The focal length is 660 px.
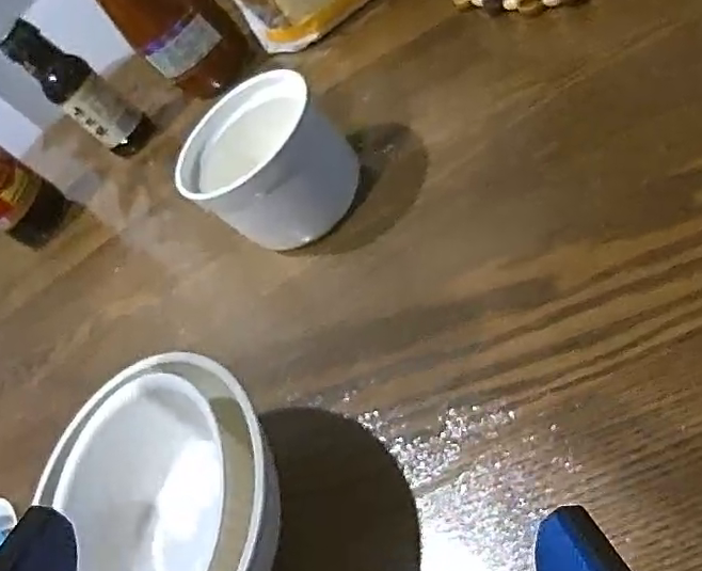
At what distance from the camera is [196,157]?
344 mm

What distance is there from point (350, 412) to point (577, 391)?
0.097 meters

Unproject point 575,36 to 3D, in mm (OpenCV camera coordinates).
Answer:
(119, -132, 316)

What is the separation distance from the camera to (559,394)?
0.224 meters

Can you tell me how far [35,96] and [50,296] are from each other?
4.051 ft

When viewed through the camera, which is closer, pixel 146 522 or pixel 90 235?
pixel 146 522

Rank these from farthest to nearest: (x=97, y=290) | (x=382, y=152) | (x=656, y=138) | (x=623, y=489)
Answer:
(x=97, y=290) → (x=382, y=152) → (x=656, y=138) → (x=623, y=489)

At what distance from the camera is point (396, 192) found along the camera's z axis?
0.328 m

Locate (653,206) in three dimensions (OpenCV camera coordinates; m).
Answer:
(0.120, -0.033, 0.241)

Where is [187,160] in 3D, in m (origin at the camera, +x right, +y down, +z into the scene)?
(-0.087, -0.067, 0.339)

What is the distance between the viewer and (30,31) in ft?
1.483

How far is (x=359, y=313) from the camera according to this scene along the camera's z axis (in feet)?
0.977

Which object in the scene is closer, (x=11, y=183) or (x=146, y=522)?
(x=146, y=522)

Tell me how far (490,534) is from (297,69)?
13.97 inches

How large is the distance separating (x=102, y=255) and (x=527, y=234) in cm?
33.5

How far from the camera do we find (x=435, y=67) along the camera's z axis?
36.5 centimetres

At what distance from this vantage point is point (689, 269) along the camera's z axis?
219mm

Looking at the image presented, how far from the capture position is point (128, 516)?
0.908 ft

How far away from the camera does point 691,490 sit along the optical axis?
0.180 meters

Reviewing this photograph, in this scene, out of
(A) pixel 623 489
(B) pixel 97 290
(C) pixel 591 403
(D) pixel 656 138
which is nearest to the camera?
(A) pixel 623 489

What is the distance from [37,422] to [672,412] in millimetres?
392

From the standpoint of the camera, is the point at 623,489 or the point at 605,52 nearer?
the point at 623,489

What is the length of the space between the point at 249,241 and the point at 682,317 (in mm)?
243
